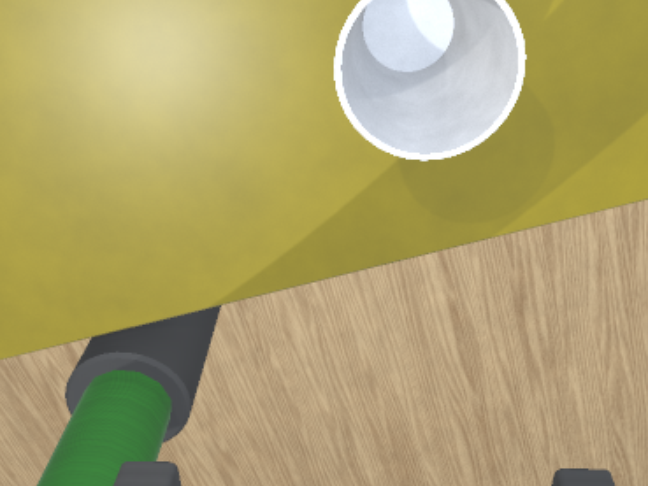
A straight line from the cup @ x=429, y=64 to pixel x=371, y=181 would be 8.4 centimeters long.
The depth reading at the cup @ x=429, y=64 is 40.6 centimeters.
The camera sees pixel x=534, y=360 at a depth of 165.5 centimeters.
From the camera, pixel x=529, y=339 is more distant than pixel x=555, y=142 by 119.6 centimeters.
